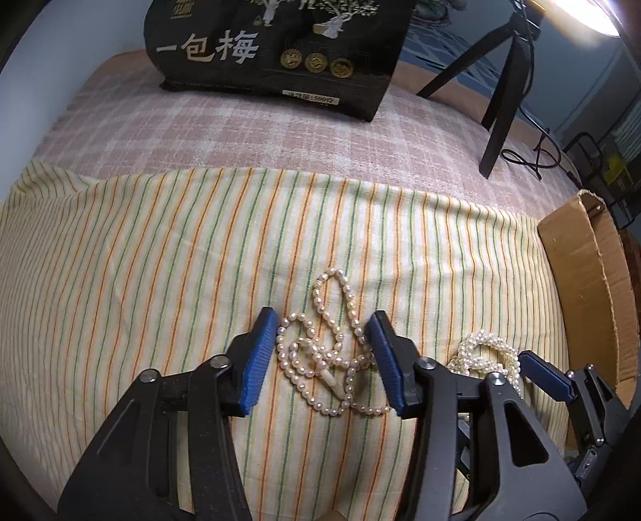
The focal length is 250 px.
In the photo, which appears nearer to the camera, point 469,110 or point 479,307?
point 479,307

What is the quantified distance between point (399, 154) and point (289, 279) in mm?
128

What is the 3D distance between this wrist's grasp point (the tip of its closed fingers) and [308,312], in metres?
0.02

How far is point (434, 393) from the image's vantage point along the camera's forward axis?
0.06 m

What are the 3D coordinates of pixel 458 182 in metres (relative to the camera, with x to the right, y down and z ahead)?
(0.113, -0.058, 0.175)

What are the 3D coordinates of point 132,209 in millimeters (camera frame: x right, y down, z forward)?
(-117, -27, 118)

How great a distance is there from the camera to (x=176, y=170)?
0.439 ft

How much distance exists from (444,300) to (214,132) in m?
0.19

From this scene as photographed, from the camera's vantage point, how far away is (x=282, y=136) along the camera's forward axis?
162 millimetres

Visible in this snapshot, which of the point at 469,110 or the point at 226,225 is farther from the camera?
the point at 469,110

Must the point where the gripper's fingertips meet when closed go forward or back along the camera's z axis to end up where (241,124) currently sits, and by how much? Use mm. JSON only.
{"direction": "forward", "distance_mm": 31}

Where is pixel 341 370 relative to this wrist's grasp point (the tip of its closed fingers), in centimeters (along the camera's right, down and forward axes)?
(1.0, 2.1, -2.2)

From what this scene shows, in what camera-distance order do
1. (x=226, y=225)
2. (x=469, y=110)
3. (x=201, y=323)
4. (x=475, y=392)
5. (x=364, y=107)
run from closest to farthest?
(x=475, y=392)
(x=201, y=323)
(x=226, y=225)
(x=364, y=107)
(x=469, y=110)

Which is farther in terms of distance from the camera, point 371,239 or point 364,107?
point 364,107

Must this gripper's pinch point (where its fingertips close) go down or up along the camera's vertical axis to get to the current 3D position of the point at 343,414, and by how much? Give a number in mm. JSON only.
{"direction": "down", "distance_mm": 43}

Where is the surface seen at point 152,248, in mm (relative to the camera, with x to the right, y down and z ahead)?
(-94, -2, 114)

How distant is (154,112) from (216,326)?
19.8cm

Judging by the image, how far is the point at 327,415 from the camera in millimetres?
99

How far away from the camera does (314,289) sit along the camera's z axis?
119 mm

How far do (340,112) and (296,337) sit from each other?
17.8cm

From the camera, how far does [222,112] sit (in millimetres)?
165

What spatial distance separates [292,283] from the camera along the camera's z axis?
0.398 feet

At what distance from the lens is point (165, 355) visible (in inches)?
3.78

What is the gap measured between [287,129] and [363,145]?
0.06m

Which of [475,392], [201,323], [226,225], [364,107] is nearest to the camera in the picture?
[475,392]

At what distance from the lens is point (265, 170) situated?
14.3cm

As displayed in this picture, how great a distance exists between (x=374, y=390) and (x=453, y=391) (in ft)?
0.18
